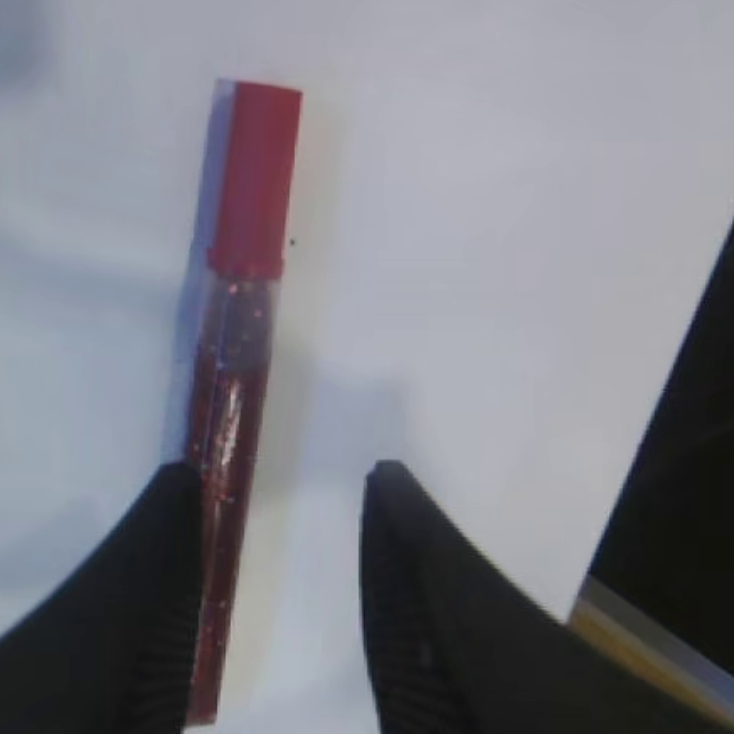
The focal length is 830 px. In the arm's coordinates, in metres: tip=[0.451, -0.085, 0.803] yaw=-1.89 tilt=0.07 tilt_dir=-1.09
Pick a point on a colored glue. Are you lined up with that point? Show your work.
Colored glue: pixel (238, 364)
Where the gripper would land: (272, 413)
Offset right in the picture ≈ -0.007 m
Offset up in the picture ≈ 0.010 m
Picture right, in the arm's axes = (cos(yaw), sin(yaw)) = (cos(-1.89), sin(-1.89)) = (-0.314, -0.949)
Picture up, in the arm's axes = (-sin(yaw), cos(yaw)) = (0.949, -0.314)
Move = offset right * picture right + offset up * picture up = -0.007 * (-0.314, -0.949) + 0.010 * (0.949, -0.314) = (0.012, 0.004) m
Goal = tip + move = (0.451, -0.085) + (0.012, 0.004) = (0.463, -0.081) m
Length of the move = sqrt(0.012^2 + 0.004^2) = 0.013 m
Lined up (within 0.02 m)? 0.013 < 0.02, so yes
